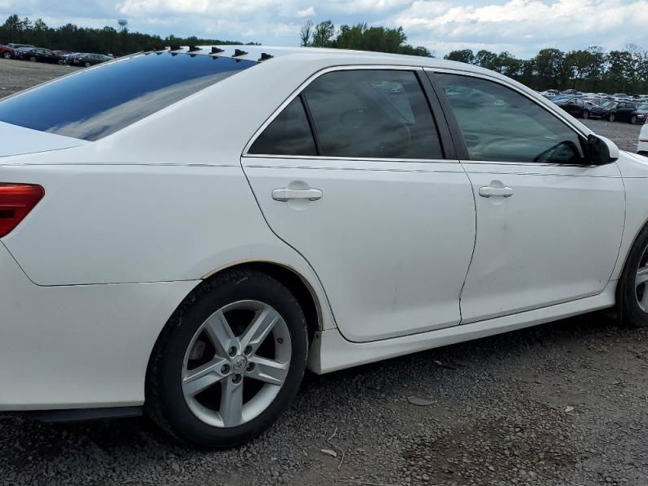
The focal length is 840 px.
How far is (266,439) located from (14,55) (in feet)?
224

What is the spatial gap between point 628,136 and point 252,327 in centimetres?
2462

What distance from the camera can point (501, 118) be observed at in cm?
427

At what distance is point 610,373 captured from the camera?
4.44 meters

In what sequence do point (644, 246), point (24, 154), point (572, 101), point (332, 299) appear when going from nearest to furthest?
1. point (24, 154)
2. point (332, 299)
3. point (644, 246)
4. point (572, 101)

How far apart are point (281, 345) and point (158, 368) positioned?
0.55 m

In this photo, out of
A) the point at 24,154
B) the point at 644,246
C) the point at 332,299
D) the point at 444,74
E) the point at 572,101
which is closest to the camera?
the point at 24,154

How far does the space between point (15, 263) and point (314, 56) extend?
1604 millimetres

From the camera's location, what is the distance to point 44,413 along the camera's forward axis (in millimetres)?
2848

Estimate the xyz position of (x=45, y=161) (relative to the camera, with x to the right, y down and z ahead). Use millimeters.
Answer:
(-926, -272, 2731)

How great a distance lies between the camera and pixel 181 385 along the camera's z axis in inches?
119

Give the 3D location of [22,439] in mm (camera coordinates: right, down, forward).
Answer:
(-1200, 781, 3271)

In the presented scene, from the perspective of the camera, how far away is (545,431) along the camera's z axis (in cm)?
371

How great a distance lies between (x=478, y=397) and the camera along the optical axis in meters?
4.03

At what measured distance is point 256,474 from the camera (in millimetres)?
3174

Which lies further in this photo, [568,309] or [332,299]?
[568,309]

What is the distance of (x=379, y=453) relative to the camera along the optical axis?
3.41 meters

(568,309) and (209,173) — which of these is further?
(568,309)

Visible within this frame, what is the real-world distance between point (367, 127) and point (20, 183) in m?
1.56

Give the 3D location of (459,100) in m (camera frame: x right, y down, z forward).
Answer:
(0.65, -0.69, 4.08)

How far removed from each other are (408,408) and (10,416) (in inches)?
68.5

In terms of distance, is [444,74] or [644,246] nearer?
[444,74]

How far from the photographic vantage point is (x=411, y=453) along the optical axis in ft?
11.2
